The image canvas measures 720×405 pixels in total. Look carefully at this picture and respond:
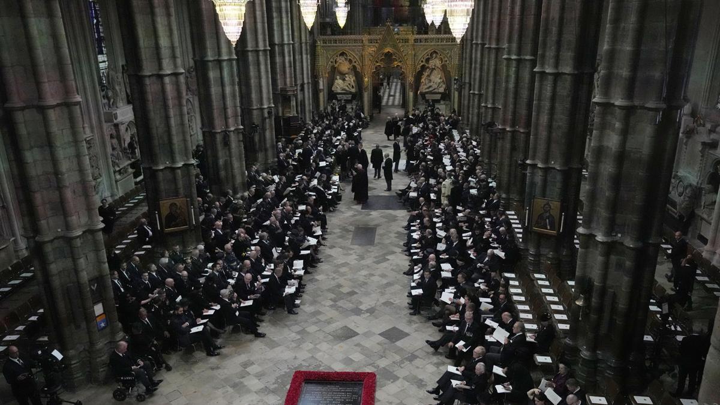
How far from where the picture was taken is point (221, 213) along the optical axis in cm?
1788

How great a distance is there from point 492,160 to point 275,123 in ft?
40.7

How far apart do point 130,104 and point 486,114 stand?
595 inches

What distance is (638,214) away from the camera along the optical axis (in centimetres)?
945

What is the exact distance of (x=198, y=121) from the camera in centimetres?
2745

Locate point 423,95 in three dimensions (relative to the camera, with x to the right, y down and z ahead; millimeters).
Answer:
(4915, -8214, 41781)

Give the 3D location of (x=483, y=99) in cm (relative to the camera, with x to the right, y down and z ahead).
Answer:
(574, -475, 2516)

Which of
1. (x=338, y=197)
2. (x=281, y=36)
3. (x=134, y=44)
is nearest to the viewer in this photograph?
(x=134, y=44)

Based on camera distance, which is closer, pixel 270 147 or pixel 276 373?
pixel 276 373

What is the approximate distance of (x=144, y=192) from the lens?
871 inches

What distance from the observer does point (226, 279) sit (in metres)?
14.0

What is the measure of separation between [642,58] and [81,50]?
17.2m

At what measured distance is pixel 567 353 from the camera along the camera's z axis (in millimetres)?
10828

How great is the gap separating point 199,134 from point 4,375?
63.2 feet

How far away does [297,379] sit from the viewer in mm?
10977

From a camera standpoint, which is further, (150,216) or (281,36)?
(281,36)

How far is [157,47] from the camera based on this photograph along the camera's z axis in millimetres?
14719

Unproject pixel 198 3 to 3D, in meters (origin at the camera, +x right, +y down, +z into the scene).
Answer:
(-5.27, -6.47, 17.70)

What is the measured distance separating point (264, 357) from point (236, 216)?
670cm

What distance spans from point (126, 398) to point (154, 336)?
140cm

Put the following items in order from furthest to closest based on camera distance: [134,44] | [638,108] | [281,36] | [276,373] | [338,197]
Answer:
[281,36], [338,197], [134,44], [276,373], [638,108]

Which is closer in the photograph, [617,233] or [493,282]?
[617,233]

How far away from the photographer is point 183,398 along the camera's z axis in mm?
10828
